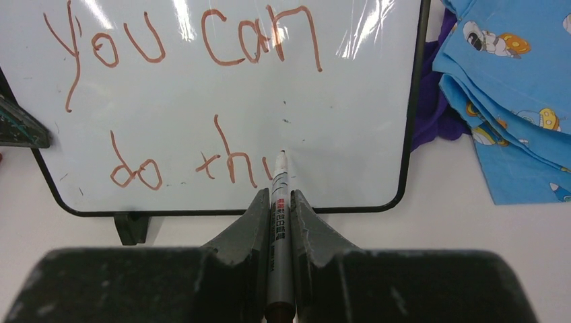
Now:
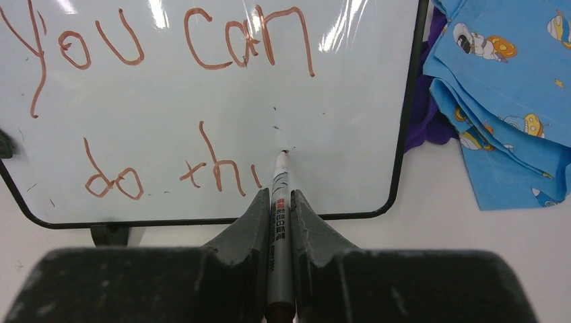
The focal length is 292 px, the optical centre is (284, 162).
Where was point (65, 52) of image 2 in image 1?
[97, 52]
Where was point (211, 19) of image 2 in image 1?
[225, 19]
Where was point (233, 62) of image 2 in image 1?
[245, 58]
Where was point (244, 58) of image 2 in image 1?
[255, 54]
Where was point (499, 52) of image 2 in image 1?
[512, 48]
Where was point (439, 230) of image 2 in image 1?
[450, 224]
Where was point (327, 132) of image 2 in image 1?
[335, 124]
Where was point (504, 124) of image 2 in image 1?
[518, 120]
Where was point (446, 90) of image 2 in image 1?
[457, 85]
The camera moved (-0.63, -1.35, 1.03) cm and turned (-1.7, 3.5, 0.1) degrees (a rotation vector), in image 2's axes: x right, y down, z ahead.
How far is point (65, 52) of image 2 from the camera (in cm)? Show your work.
In image 1: (97, 52)
Lens distortion: small
With the camera's turn undone = (97, 52) rotated by (1.7, -3.5, -0.1) degrees = (68, 37)
Shift in y = 37 - 52 = -15 px
Pixels from centre = 37 - 162 = -125 px
Depth = (focal length * move down - pixels from centre * move ahead) / shift = (292 * (-1.35) - (-125) * 1.03) / (-15) = (-394.2 - (-128.75)) / (-15) = -265.45 / (-15) = 17.7 cm
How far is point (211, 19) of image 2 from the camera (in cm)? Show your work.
In image 1: (225, 19)
Lens distortion: small
With the camera's turn undone = (225, 19) rotated by (1.7, -3.5, -0.1) degrees = (205, 6)
Shift in y = 6 - 19 = -13 px
Pixels from centre = 6 - 162 = -156 px
Depth = (focal length * move down - pixels from centre * move ahead) / shift = (292 * (-1.35) - (-156) * 1.03) / (-13) = (-394.2 - (-160.68)) / (-13) = -233.52 / (-13) = 18.0 cm
